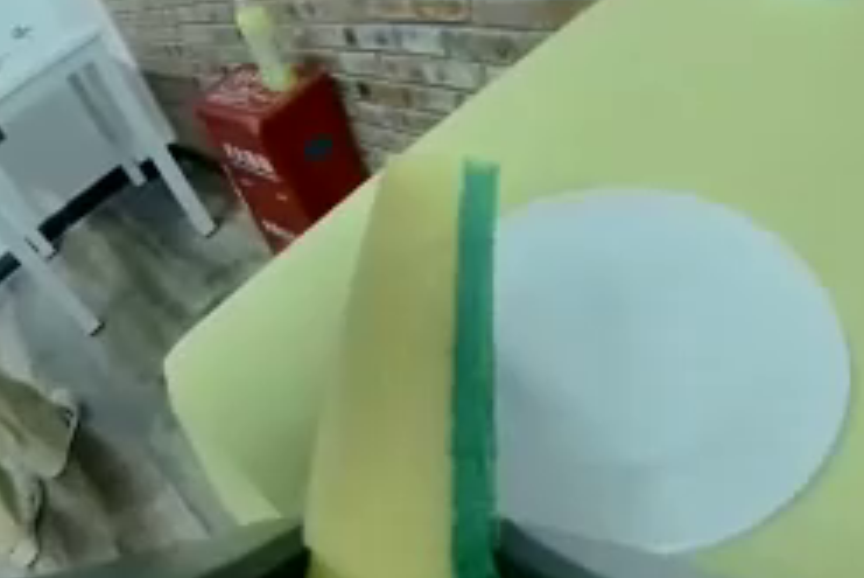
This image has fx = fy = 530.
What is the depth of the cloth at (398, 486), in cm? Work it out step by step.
Actual size ~ 3.5 cm
Edges: (309, 486), (494, 486)
Apparent size = 494 - 309 = 185 px
Distance from the camera = focal length * actual size / apparent size = 530 * 3.5 / 185 = 10.0 cm
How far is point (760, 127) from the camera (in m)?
0.248
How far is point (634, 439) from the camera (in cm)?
15.4
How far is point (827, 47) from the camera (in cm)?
28.9
